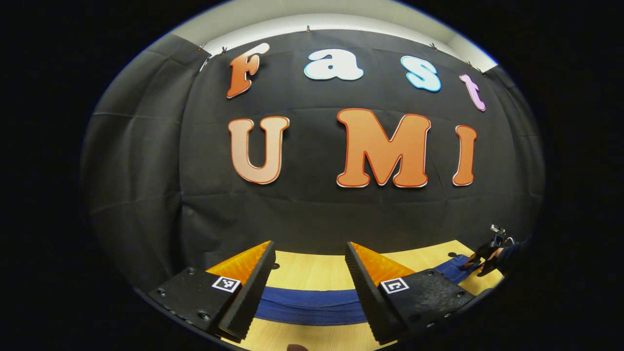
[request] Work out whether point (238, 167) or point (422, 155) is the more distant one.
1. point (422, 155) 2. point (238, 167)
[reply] 2.
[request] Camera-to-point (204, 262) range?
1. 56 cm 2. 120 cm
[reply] 1.
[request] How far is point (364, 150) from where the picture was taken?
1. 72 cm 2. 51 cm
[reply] 2.
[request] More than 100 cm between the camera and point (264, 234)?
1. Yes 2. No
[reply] 2.
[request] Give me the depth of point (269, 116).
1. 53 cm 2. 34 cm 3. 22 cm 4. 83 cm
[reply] 1.
